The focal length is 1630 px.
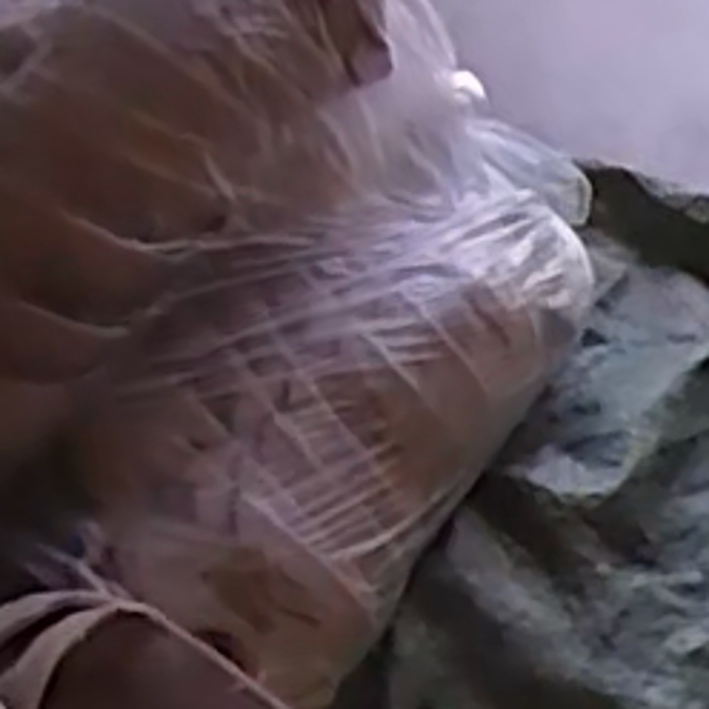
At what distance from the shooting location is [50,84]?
103.9cm

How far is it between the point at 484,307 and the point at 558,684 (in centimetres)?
24.1

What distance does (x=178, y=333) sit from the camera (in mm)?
1012

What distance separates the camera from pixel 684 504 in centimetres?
110.9

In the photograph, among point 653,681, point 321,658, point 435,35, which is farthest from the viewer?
point 435,35

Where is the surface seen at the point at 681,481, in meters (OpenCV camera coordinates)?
(0.223, 0.087, 1.118)

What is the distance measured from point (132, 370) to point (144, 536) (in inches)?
4.19

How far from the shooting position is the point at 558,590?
3.447ft

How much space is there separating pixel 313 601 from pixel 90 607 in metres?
0.13

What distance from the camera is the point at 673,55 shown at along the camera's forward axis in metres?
1.37

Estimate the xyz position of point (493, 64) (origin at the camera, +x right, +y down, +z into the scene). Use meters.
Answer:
(0.115, -0.240, 1.352)

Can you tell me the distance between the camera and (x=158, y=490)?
0.98m

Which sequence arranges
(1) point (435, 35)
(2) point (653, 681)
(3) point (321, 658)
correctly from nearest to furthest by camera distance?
1. (3) point (321, 658)
2. (2) point (653, 681)
3. (1) point (435, 35)

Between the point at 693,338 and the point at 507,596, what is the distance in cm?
25.8

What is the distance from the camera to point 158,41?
103.2 centimetres

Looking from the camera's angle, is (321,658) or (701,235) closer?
(321,658)

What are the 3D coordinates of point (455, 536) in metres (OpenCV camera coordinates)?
(0.065, 0.116, 1.043)

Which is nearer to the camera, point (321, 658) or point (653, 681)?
point (321, 658)

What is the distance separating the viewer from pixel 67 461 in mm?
989

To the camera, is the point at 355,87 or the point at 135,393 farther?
the point at 355,87

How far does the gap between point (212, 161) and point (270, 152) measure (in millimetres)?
40

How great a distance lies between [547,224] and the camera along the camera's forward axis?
3.638ft

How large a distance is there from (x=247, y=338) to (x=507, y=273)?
17.9 centimetres
